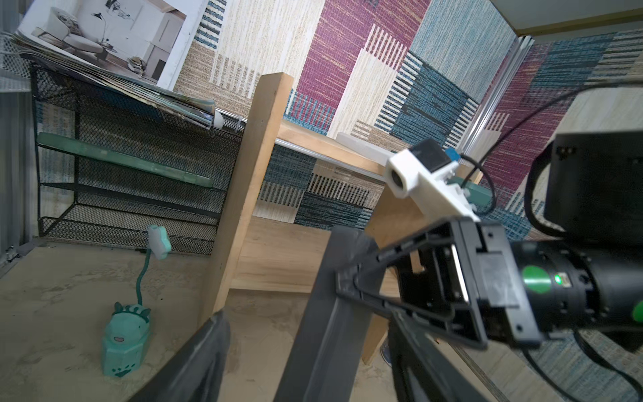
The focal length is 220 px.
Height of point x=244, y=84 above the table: 46.6 cm
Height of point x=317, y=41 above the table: 62.0 cm
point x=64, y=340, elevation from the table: 0.0 cm
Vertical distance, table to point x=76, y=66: 39.9 cm
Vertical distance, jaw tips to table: 37.1 cm
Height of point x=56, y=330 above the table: 0.0 cm
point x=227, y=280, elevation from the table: 21.4 cm
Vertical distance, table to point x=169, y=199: 14.8 cm
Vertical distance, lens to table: 44.2 cm
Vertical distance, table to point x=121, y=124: 29.8 cm
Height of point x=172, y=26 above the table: 49.8 cm
